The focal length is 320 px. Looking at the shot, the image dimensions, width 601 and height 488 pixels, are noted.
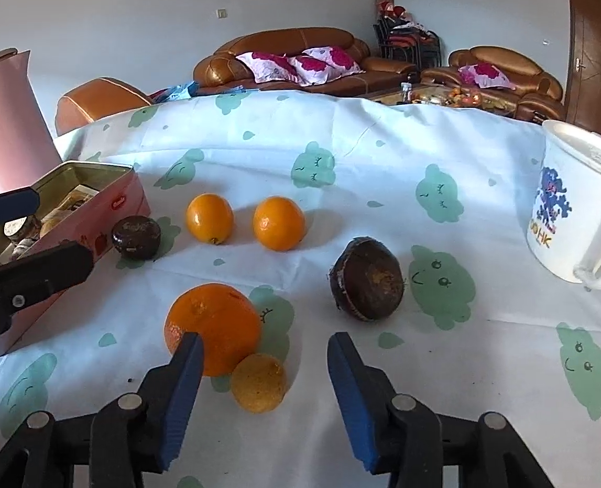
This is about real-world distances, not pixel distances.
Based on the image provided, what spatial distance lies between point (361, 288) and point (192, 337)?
8.9cm

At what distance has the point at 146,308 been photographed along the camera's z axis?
186 mm

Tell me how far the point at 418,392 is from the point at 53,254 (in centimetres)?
17.1

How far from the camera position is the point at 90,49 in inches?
66.50

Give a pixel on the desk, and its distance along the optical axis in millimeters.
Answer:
(509, 359), 142 millimeters

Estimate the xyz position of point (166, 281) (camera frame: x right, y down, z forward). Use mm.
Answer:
(-91, 25, 205)

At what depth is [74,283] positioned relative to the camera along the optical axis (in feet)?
0.35

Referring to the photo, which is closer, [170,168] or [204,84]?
[170,168]

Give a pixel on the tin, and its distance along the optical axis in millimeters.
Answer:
(113, 204), 233 millimeters

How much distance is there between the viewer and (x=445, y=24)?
9.896 ft

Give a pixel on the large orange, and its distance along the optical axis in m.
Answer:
(213, 326), 0.137 m

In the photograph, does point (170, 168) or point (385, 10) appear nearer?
point (170, 168)

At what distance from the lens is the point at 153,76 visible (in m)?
2.15

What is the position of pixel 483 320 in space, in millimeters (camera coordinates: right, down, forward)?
(110, 43, 165)

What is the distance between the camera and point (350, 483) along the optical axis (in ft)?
0.34

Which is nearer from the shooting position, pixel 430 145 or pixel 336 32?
pixel 430 145

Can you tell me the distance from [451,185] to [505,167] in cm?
6.2

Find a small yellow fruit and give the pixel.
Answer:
(258, 383)

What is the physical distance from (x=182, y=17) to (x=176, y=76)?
543 mm

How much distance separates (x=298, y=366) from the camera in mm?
152

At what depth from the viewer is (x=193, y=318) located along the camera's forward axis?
5.45 inches
